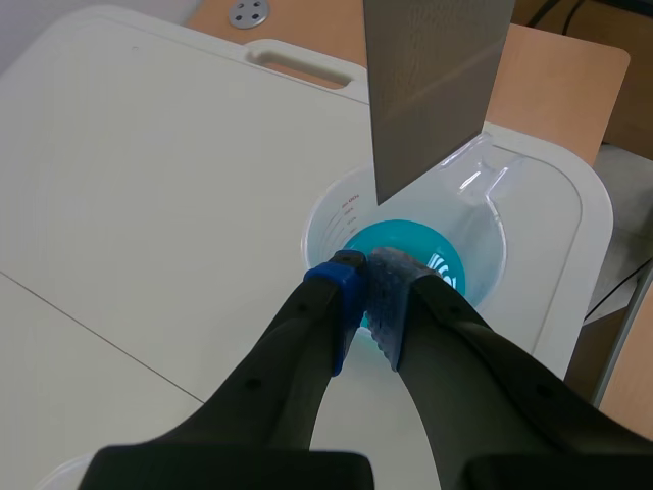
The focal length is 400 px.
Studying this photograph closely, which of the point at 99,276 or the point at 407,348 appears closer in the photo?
the point at 407,348

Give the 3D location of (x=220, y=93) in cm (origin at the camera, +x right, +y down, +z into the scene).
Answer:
(-9.9, -14.6, 36.2)

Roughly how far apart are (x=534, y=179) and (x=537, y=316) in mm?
102

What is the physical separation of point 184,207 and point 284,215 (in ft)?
0.275

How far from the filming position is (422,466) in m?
0.230

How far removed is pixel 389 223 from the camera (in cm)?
25.9

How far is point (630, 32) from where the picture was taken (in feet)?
2.162

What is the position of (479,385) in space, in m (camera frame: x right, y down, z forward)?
(0.028, 0.025, 0.075)

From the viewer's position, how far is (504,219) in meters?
0.281

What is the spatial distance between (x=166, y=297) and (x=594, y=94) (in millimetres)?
625

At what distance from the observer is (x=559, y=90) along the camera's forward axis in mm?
576

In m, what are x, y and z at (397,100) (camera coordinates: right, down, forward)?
(0.018, -0.040, 0.104)

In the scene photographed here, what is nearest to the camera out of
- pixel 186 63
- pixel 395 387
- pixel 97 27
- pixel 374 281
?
pixel 374 281

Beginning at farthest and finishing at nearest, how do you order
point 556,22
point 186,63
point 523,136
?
point 556,22 → point 186,63 → point 523,136

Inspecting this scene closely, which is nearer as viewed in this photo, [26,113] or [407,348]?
[407,348]

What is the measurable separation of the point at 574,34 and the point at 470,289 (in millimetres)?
724

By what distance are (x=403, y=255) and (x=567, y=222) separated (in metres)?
0.209

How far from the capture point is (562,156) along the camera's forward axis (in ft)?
0.955

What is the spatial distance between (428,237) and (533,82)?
476 mm

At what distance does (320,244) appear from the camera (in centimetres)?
21.8

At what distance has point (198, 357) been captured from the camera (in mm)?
274

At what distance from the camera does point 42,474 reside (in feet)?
0.849

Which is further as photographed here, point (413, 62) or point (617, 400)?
point (617, 400)
